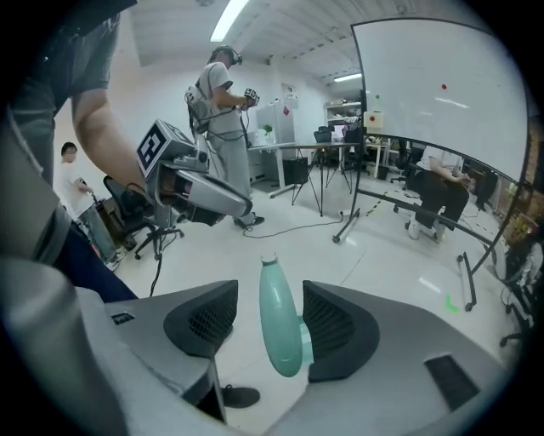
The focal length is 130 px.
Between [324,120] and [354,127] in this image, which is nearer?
[354,127]

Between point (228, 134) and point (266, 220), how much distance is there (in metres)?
1.065

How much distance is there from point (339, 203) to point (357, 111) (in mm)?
4027

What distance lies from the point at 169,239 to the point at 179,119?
7.184 feet

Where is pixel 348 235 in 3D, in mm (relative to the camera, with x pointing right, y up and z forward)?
(826, -193, 1206)

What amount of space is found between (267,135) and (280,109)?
85.0cm

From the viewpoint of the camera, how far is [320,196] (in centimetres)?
204.1

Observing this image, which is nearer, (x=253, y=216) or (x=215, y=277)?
(x=215, y=277)

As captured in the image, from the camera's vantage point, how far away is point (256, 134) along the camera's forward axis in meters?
1.948

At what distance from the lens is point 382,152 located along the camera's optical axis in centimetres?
270.8

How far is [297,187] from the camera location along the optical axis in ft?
8.045

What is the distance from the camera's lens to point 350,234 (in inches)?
47.80

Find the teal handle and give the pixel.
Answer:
[276, 331]

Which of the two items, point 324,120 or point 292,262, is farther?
point 324,120

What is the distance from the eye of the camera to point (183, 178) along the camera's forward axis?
0.171 metres

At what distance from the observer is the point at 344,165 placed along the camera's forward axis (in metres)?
3.413

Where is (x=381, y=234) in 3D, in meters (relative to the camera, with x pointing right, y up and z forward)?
(1.200, -0.190, 1.122)

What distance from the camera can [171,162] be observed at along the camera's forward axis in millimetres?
167
